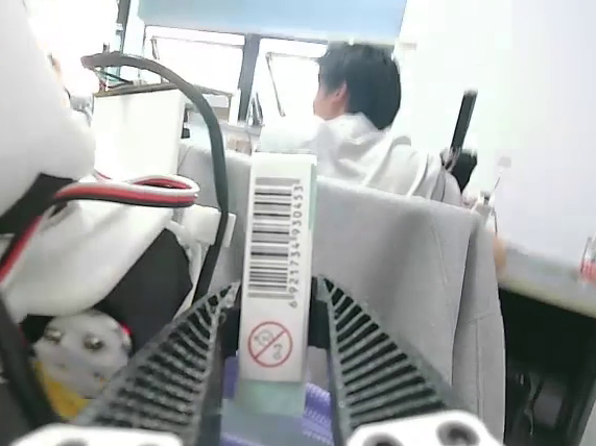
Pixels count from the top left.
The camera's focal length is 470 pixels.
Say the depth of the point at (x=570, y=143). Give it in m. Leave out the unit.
1.555
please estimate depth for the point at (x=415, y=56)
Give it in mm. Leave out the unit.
1892
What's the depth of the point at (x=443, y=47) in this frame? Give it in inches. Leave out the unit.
71.9
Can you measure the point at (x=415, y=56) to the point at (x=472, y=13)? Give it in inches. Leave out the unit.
10.0
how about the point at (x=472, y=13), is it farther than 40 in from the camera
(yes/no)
yes
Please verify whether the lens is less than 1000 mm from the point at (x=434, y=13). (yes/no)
no
